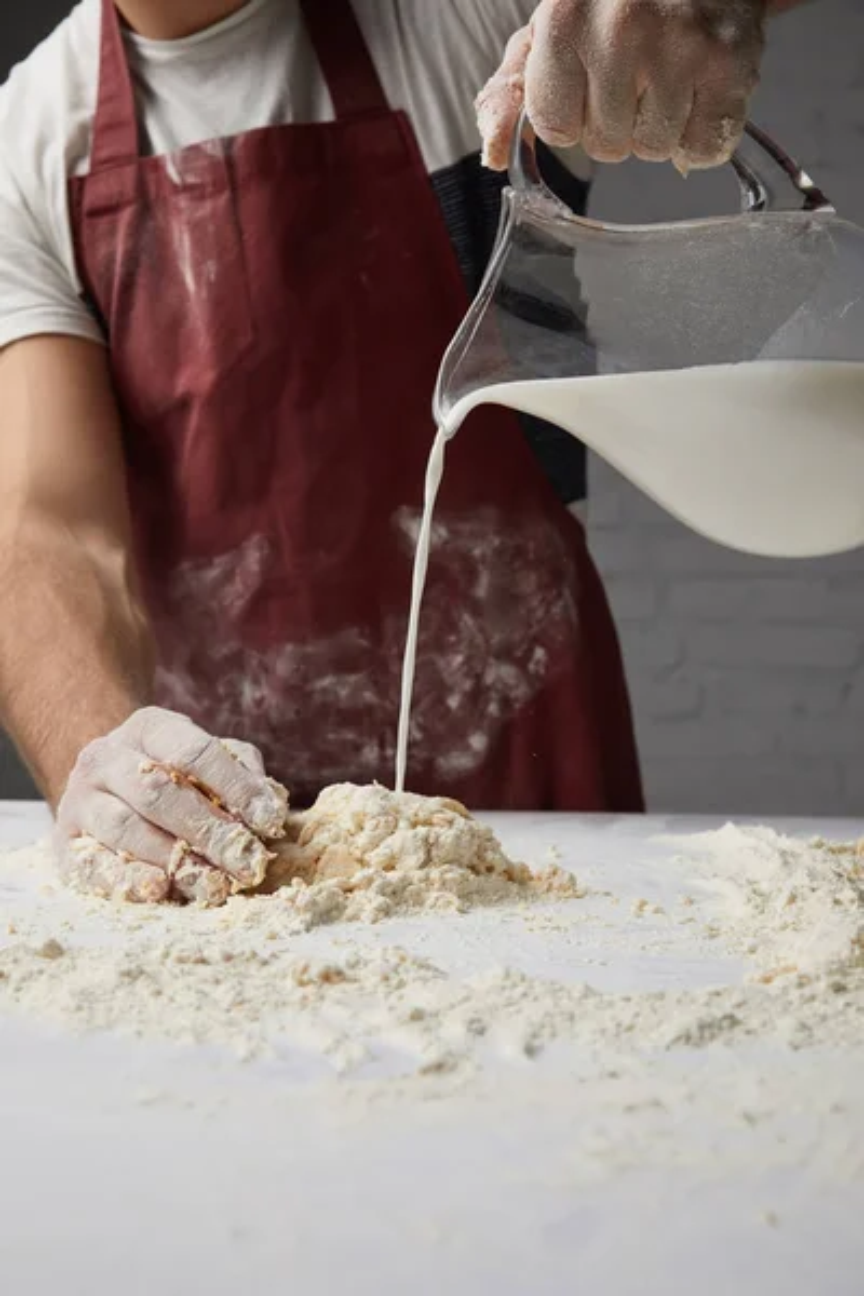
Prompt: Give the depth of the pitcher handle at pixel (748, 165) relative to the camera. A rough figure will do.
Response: 103 cm

